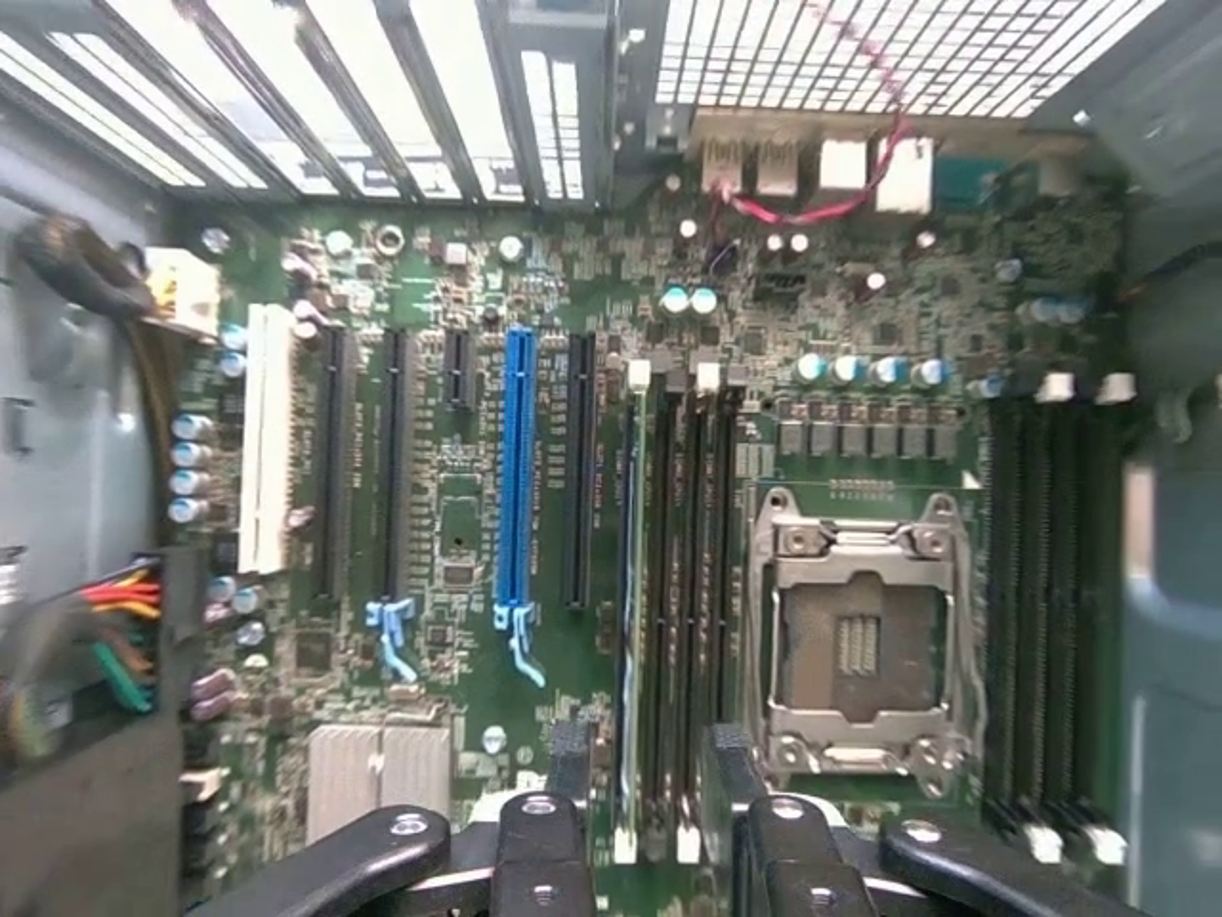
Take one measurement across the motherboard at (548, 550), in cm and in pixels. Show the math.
Actual size ≈ 30.9 cm
Edge pixels: (212, 564), (1113, 527)
Apparent size = √((1113 - 212)² + (564 - 527)²) = 902 px
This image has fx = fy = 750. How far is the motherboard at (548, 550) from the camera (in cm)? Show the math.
Distance = focal length × actual size / apparent size = 750 × 30.9 / 902 = 25.7 cm
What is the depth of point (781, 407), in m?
0.26
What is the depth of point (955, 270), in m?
0.26
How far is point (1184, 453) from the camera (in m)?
0.24
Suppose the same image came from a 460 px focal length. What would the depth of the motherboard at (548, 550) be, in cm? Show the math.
Distance = focal length × actual size / apparent size = 460 × 30.9 / 902 = 15.8 cm
